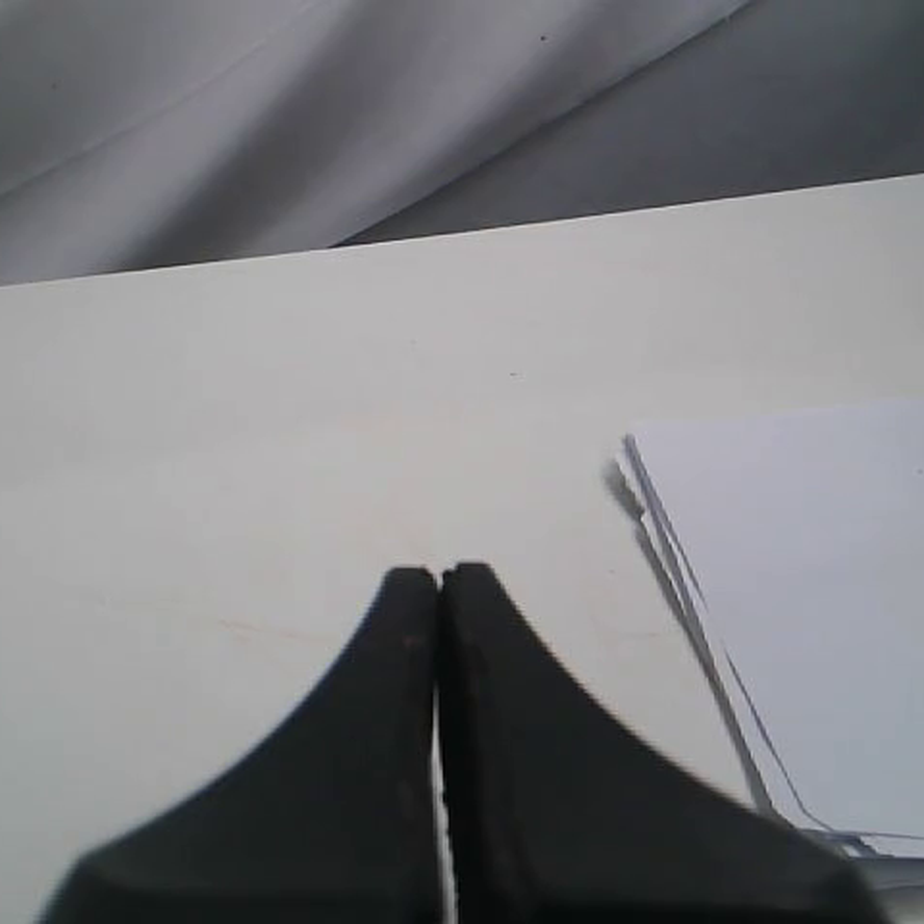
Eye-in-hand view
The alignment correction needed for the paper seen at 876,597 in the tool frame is 16.3 cm right and 11.3 cm down.
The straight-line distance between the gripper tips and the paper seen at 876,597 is 28.7 cm.
